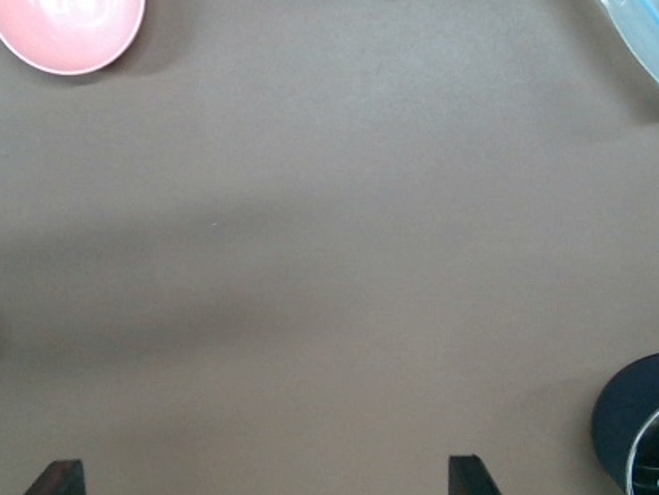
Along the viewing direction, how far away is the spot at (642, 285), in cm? It's 61.7 cm away.
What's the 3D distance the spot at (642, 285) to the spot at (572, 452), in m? Around 0.190 m, point to point.
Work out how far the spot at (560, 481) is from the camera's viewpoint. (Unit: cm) The spot at (560, 481) sits about 66.0 cm away.
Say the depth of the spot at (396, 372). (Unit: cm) 62.8 cm.
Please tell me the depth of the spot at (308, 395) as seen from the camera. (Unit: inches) Maybe 24.8 in.
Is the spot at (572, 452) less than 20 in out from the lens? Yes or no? No.
